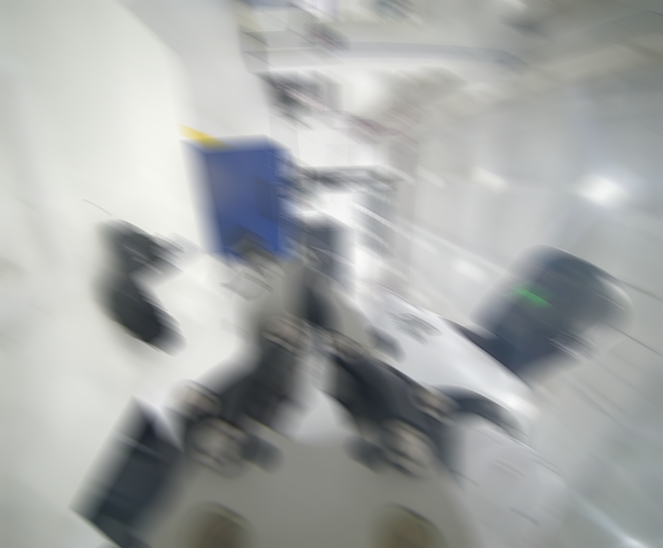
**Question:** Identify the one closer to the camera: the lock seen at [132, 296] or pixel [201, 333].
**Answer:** The lock seen at [132, 296], it seems.

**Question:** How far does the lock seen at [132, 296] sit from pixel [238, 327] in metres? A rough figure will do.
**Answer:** Looks like 2.8 m.

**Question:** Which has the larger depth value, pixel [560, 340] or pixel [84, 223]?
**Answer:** Pixel [560, 340].

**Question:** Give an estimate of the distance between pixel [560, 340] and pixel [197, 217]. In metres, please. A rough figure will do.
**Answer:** I'd say 0.8 m.

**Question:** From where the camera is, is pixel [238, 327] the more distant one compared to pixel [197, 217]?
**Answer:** yes

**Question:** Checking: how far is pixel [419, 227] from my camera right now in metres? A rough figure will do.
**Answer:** About 6.3 m from the camera.

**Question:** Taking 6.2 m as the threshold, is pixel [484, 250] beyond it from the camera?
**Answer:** no

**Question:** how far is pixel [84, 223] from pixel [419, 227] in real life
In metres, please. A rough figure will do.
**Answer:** roughly 6.8 m

